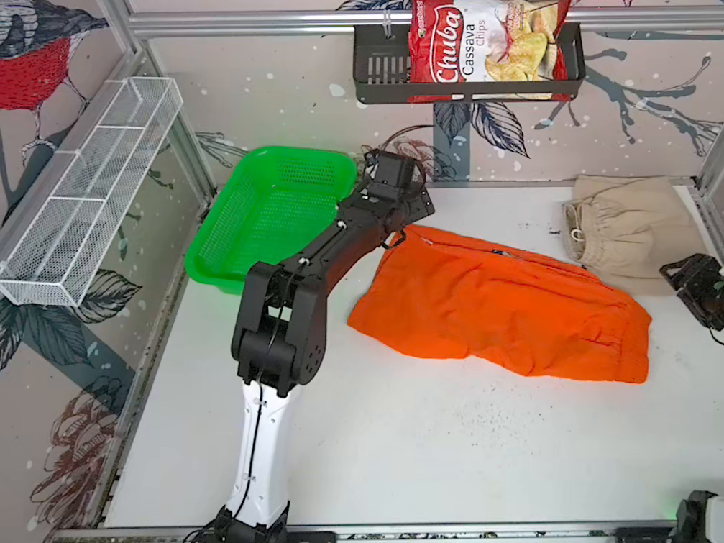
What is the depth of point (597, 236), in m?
1.07
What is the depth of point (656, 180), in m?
1.22
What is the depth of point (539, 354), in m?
0.93
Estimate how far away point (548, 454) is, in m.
0.85
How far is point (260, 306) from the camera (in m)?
0.59
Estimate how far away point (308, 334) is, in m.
0.58
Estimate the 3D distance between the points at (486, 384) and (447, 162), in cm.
53.7
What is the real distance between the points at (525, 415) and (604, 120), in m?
0.66
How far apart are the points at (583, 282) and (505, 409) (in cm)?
29.2
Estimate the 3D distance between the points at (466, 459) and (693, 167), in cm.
86.4
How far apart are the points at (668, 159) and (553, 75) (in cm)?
47.8
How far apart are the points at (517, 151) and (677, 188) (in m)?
0.39
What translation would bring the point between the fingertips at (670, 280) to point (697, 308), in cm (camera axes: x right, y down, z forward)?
-0.3, 3.1, -9.5
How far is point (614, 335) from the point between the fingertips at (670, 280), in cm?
14.6
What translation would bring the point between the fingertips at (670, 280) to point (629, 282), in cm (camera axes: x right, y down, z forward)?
-0.6, 1.9, 16.4
